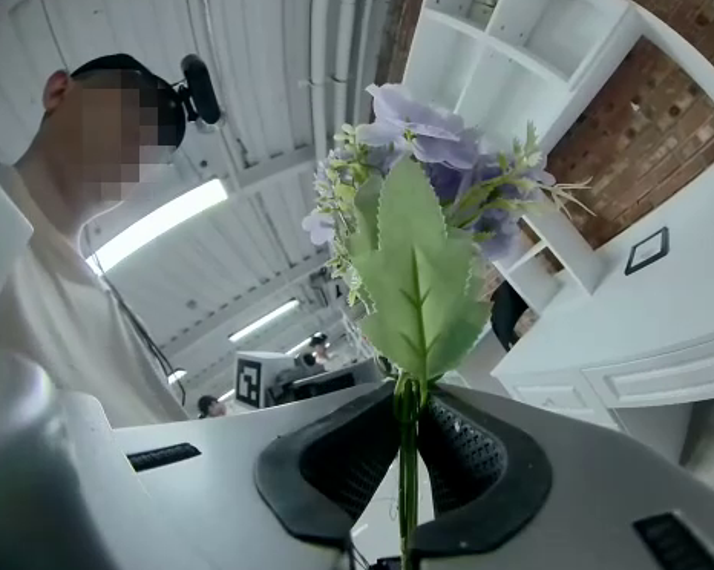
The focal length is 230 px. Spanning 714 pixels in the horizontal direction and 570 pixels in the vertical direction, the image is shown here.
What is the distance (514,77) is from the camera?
1.789ft

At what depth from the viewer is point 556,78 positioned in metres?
0.316

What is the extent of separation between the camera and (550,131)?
0.440 metres

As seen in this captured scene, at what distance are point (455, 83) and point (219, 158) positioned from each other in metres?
1.701

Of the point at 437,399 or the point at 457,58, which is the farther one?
the point at 457,58

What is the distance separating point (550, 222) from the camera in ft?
2.099

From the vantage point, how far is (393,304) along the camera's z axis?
0.303ft

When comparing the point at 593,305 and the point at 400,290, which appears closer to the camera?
the point at 400,290

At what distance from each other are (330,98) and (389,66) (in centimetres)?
44.5

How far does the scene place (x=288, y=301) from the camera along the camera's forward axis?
11.714 feet

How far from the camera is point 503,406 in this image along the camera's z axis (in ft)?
0.230

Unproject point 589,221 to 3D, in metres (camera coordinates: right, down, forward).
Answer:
(0.931, -0.257, 0.630)

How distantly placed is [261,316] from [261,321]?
0.194m

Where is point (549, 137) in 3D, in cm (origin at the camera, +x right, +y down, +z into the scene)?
(56.6, -46.0, 47.2)

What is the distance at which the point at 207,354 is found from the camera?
3.547m

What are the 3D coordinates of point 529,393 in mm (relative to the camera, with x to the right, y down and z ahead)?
(539, 368, 587)

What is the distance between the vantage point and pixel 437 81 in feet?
2.680

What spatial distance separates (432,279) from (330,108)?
1781mm

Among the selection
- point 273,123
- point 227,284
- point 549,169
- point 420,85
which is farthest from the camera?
point 227,284

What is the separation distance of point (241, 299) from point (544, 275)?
354.6 centimetres

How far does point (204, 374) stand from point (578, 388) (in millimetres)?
4861

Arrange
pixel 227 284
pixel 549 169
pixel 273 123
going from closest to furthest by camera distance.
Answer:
pixel 549 169, pixel 273 123, pixel 227 284

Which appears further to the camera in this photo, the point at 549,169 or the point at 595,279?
the point at 549,169
